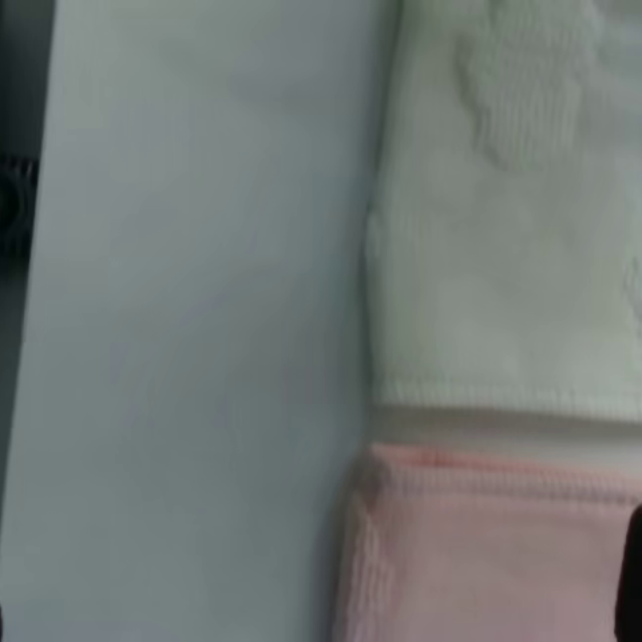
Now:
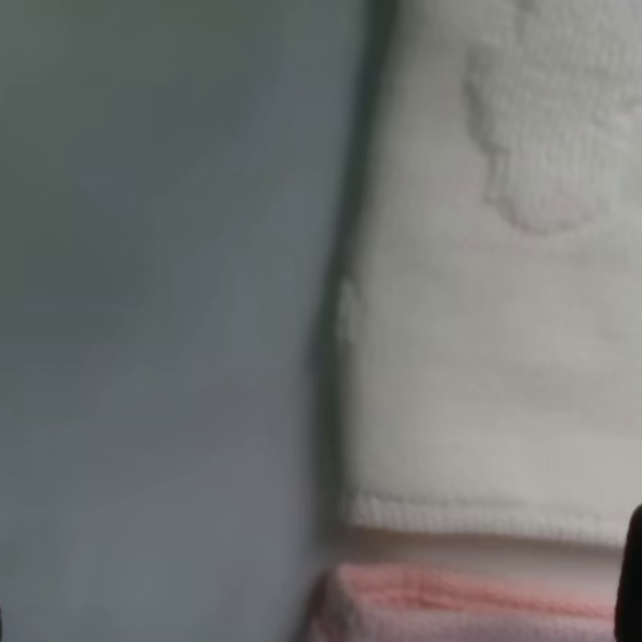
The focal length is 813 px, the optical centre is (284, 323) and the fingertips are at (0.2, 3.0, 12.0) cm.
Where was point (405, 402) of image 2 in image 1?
[420, 304]
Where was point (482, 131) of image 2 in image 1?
[469, 97]
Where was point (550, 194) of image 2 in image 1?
[522, 141]
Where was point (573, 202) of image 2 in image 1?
[540, 146]
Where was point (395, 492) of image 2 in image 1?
[414, 376]
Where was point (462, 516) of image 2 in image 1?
[466, 394]
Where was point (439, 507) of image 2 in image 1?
[448, 387]
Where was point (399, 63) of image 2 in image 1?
[405, 51]
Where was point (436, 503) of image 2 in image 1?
[446, 383]
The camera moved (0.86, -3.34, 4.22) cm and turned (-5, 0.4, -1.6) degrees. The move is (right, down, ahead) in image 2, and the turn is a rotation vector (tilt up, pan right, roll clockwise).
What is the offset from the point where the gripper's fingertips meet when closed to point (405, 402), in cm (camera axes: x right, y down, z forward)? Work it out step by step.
Match in image 1: (420, 304)
Lens distortion: small
With the camera's turn undone = (420, 304) rotated by (5, -0.4, 1.6) degrees = (416, 237)
Disparity in y = 237 - 402 = -165 px
Pixels from centre = 237 - 323 = -86 px
Depth = (focal length * move down - pixels from centre * move ahead) / disparity = (813 * (-3.34) - (-86) * 4.22) / (-165) = (-2715.42 - (-362.92)) / (-165) = -2352.5 / (-165) = 14.3 cm
Right of the camera = (x - centre x) * depth / focal length = (405 - 284) * 14.3 / 813 = 2.1 cm
Down from the camera = (y - centre y) * depth / focal length = (402 - 323) * 14.3 / 813 = 1.4 cm
Offset = (right, down, depth) - fingertips = (2.1, 1.4, 14.3) - (0.2, 3.0, 12.0) = (1.9, -1.6, 2.3) cm
Between the fingers? no
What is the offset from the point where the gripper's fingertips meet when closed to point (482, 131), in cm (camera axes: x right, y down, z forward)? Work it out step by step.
Match in image 1: (469, 97)
Lens distortion: small
With the camera's turn undone = (469, 97) rotated by (5, -0.4, 1.6) degrees = (476, 24)
Disparity in y = 24 - 131 = -107 px
Pixels from centre = 24 - 323 = -299 px
Depth = (focal length * move down - pixels from centre * move ahead) / disparity = (813 * (-3.34) - (-299) * 4.22) / (-107) = (-2715.42 - (-1261.78)) / (-107) = -1453.64 / (-107) = 13.6 cm
Right of the camera = (x - centre x) * depth / focal length = (482 - 284) * 13.6 / 813 = 3.3 cm
Down from the camera = (y - centre y) * depth / focal length = (131 - 323) * 13.6 / 813 = -3.2 cm
Offset = (right, down, depth) - fingertips = (3.3, -3.2, 13.6) - (0.2, 3.0, 12.0) = (3.1, -6.2, 1.6) cm
Between the fingers? no
